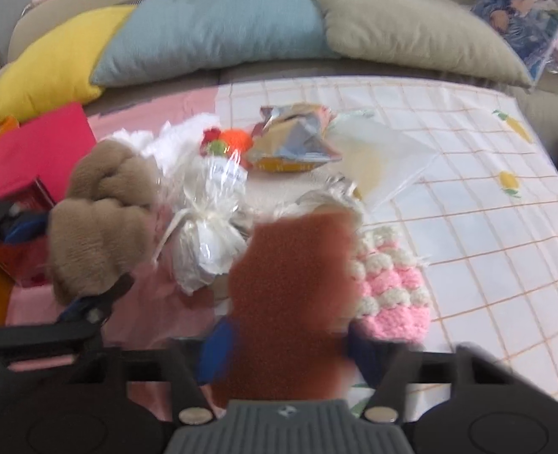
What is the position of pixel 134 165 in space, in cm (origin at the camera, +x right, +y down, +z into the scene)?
(-7.0, -3.1, 14.1)

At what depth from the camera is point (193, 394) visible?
2.46 inches

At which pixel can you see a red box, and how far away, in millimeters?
(36, 155), 184 millimeters

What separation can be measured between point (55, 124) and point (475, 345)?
1.255ft

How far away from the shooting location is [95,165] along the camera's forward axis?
0.138 m

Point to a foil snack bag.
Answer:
[294,142]

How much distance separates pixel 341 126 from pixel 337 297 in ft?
0.782

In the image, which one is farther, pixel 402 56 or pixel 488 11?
pixel 488 11

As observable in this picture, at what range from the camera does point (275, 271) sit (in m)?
0.180

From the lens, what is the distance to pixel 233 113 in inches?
15.46

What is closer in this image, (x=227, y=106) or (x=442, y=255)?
(x=442, y=255)

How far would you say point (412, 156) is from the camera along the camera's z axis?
0.281 meters

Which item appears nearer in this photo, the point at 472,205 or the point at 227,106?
the point at 472,205

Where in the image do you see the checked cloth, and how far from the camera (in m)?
(505,218), 0.268 m

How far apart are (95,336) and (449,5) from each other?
32.37 inches

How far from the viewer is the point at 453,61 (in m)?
0.449

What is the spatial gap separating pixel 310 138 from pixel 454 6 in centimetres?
63.2

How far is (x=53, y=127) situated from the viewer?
8.18 inches

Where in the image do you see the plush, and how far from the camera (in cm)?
(99, 222), 12.3 cm

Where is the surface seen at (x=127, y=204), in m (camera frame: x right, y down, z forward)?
(-0.071, -0.011, 0.136)

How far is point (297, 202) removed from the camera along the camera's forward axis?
26.1 cm

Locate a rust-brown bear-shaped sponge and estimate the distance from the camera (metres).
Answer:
(289, 277), 0.174 metres

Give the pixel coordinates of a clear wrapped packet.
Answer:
(209, 218)
